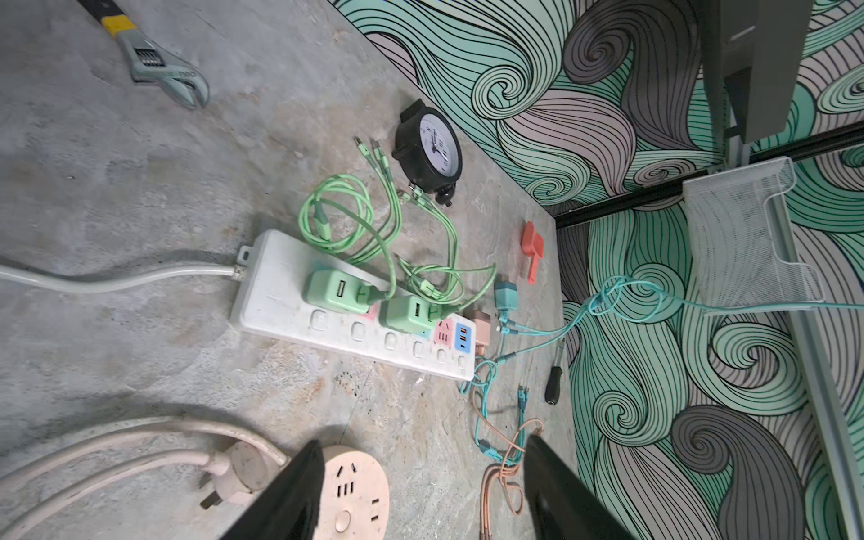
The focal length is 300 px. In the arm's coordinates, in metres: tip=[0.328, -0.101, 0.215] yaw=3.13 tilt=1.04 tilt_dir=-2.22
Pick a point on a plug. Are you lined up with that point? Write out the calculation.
Plug: pixel (334, 287)
Where the gripper would land if lowered straight down: (229, 409)
Gap right in the image ~ 0.038 m
Gap up in the image ~ 0.082 m
Image right, in the arm's axes = (cos(yaw), sin(yaw)) = (cos(3.13), sin(3.13)) = (-1.000, 0.012)
Image up, in the arm's axes = (-sin(yaw), cos(yaw)) = (-0.012, -1.000)
Move = gap right * image right + gap up * image up = 0.038 * (-1.000, 0.012) + 0.082 * (-0.012, -1.000) = (-0.039, -0.082) m
Goal = tip + move = (0.328, -0.101) + (-0.039, -0.082) = (0.289, -0.183) m
Length of the move = sqrt((-0.039)**2 + (-0.082)**2) = 0.091 m
Lined up (within 0.02 m)? 0.091 >= 0.02, so no
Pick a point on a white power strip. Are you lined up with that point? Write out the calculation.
White power strip: pixel (271, 312)
Where the gripper would land if lowered straight down: (229, 409)
Gap right in the image ~ 0.010 m
Gap up in the image ~ 0.068 m
Image right, in the arm's axes = (cos(yaw), sin(yaw)) = (cos(3.13), sin(3.13)) = (-1.000, 0.012)
Image up, in the arm's axes = (-sin(yaw), cos(yaw)) = (-0.012, -1.000)
Move = gap right * image right + gap up * image up = 0.010 * (-1.000, 0.012) + 0.068 * (-0.012, -1.000) = (-0.011, -0.068) m
Goal = tip + move = (0.328, -0.101) + (-0.011, -0.068) = (0.317, -0.169) m
Length of the move = sqrt((-0.011)**2 + (-0.068)**2) = 0.069 m
Lined up (within 0.02 m)? 0.069 >= 0.02, so no
